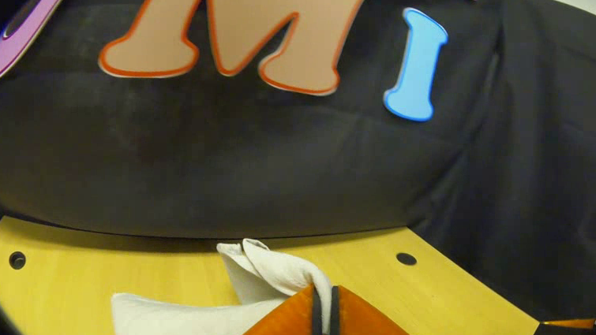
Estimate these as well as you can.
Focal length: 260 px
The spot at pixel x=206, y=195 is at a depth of 35.6 cm.
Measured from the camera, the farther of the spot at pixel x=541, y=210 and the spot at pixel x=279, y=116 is the spot at pixel x=541, y=210.
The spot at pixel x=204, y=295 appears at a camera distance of 30.4 cm.
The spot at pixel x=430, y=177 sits 59.1 cm from the camera.
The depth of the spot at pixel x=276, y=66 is 32.7 cm.
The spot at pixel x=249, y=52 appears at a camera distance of 30.0 cm.
